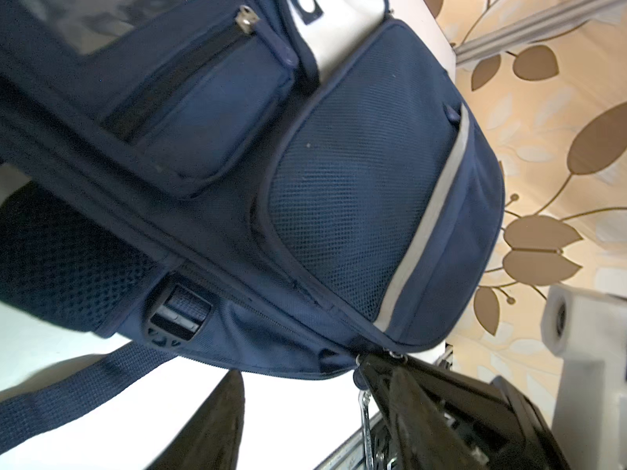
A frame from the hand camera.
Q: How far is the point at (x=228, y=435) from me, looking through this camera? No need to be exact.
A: That's 8 centimetres.
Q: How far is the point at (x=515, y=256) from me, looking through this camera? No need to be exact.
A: That's 61 centimetres.
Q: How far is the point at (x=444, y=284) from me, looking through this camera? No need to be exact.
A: That's 20 centimetres.
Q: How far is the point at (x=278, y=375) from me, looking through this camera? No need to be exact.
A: That's 21 centimetres.
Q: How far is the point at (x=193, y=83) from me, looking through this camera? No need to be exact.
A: That's 13 centimetres.
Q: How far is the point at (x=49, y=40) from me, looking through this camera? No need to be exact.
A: That's 10 centimetres.
